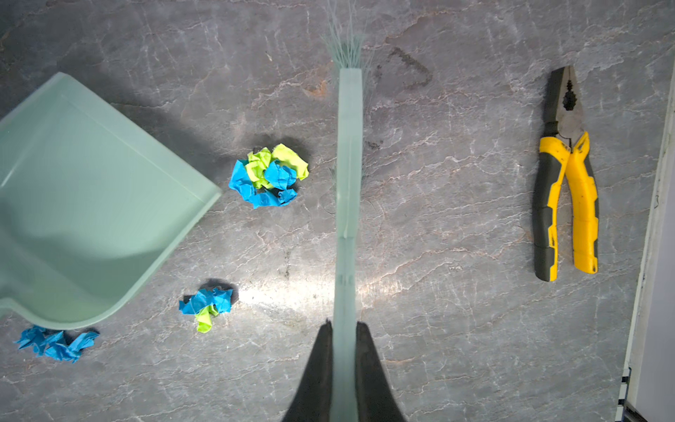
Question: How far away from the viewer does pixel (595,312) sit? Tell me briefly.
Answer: Somewhere near 24.3 cm.

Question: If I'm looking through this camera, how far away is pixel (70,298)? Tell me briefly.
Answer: 17.0 cm, roughly.

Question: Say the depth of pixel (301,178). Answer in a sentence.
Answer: It's 21.5 cm away.

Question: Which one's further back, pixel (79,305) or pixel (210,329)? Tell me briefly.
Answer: Pixel (210,329), by depth.

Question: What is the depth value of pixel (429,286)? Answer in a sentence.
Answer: I'd say 23.7 cm.

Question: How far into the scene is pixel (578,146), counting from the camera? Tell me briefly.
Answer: Depth: 19.7 cm.

